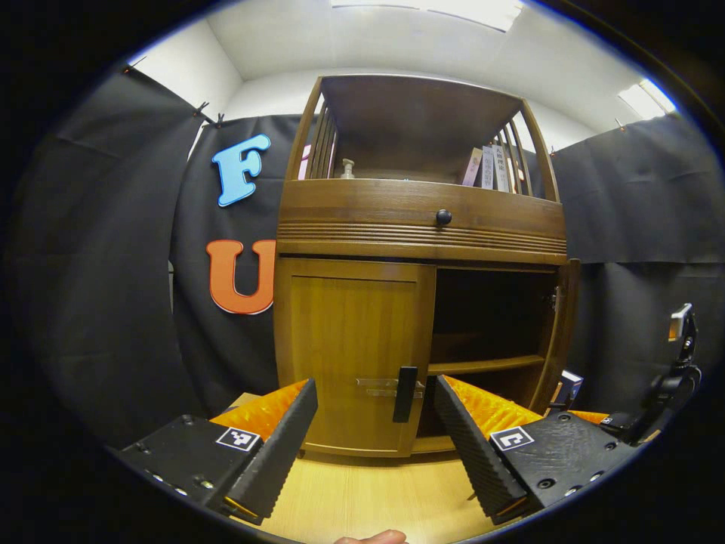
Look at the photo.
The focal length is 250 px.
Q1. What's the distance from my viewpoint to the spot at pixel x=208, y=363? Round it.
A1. The camera is 29 inches from the spot at pixel x=208, y=363.

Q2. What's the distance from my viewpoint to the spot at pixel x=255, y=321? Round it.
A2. The camera is 31 inches from the spot at pixel x=255, y=321.

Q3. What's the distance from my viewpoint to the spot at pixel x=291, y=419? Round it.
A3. The camera is 4 inches from the spot at pixel x=291, y=419.

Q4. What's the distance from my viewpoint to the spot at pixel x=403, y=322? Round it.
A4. The camera is 14 inches from the spot at pixel x=403, y=322.

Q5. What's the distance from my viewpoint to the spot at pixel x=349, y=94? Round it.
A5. The camera is 20 inches from the spot at pixel x=349, y=94.

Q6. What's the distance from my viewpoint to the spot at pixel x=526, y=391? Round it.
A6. The camera is 15 inches from the spot at pixel x=526, y=391.

